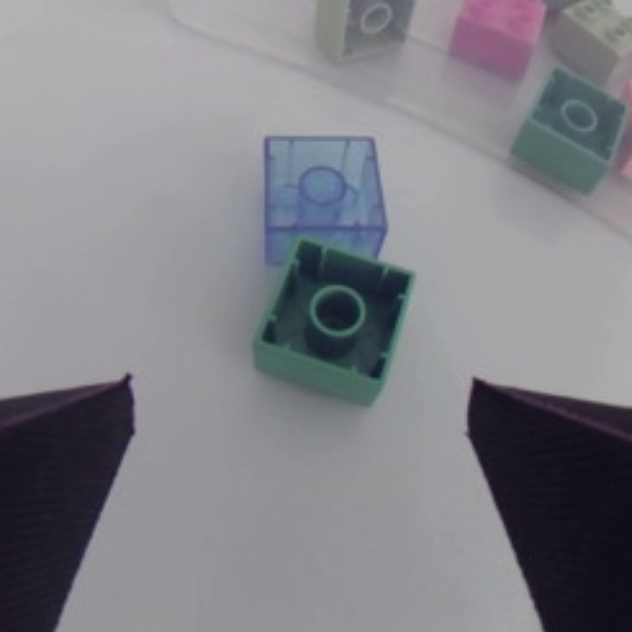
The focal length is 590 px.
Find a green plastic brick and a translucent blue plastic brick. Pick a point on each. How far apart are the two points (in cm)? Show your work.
Green plastic brick: pixel (337, 327), depth ≈ 14.6 cm
Translucent blue plastic brick: pixel (330, 199), depth ≈ 15.4 cm
Offset across the image ≈ 3.3 cm
Depth offset = 15.4 - 14.6 = 0.8 cm
Straight-line distance = sqrt(offset across the image^2 + depth offset^2) = sqrt(3.3^2 + 0.8^2) = 3.4 cm
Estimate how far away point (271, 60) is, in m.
0.21
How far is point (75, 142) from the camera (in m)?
0.19
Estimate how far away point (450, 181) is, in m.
0.19
